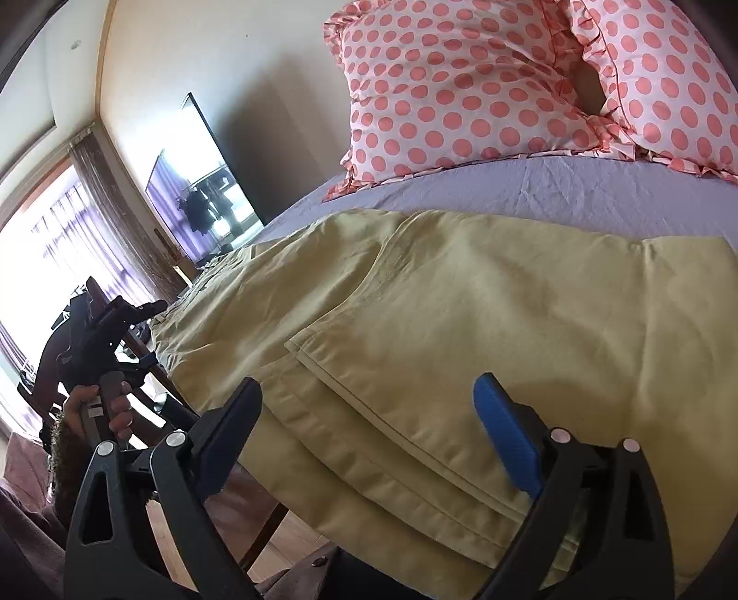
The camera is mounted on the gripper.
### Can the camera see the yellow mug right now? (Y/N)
N

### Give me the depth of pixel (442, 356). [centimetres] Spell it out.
fourteen centimetres

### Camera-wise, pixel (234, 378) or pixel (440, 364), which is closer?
pixel (440, 364)

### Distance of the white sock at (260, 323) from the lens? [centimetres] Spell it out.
can't see any white sock

